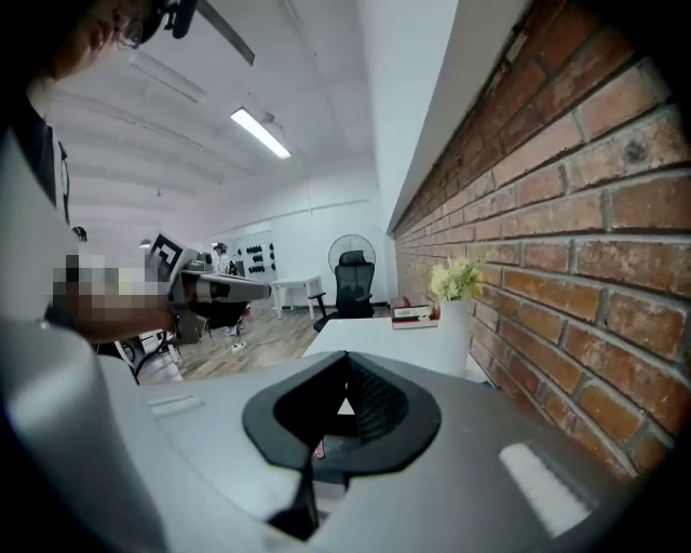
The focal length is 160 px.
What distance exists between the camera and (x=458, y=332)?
334mm

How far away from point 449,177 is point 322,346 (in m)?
0.841

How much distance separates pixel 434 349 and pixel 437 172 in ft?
2.375

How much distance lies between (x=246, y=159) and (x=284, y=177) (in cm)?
93.0

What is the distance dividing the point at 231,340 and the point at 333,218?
284.2 centimetres

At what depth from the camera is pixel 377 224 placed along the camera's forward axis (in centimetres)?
303.1

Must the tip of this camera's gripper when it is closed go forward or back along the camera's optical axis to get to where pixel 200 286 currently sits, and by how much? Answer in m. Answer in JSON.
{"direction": "forward", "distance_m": 0.073}

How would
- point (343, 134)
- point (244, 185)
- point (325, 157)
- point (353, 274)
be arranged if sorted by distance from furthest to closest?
point (244, 185) > point (325, 157) > point (343, 134) > point (353, 274)

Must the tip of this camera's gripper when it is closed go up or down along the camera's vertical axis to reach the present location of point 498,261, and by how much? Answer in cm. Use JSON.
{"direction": "up", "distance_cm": 7.9}

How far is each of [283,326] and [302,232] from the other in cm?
192.8

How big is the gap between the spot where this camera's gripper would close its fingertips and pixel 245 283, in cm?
18.2

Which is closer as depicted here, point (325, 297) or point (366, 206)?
point (366, 206)

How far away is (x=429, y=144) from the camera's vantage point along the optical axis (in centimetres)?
39.9

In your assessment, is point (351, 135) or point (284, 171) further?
point (284, 171)

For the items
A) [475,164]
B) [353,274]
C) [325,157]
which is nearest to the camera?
[475,164]

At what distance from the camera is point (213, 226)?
378.5 cm

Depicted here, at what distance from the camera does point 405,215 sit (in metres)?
1.527

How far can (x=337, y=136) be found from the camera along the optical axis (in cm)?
234.9

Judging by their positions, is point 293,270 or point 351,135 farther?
point 293,270

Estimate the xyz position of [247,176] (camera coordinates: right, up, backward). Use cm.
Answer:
(-252.8, 240.7, -334.6)

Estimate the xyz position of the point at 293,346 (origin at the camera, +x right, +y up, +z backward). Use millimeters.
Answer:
(-750, -992, -2022)

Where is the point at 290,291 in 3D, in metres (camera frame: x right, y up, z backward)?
(-1.303, -0.416, -3.537)

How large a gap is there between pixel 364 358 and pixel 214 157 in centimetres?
418.9

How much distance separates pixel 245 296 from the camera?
0.215 metres

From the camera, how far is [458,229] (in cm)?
51.2

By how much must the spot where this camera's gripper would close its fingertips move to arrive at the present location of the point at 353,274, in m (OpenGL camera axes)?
(0.063, 0.027, -1.776)

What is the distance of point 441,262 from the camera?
718mm
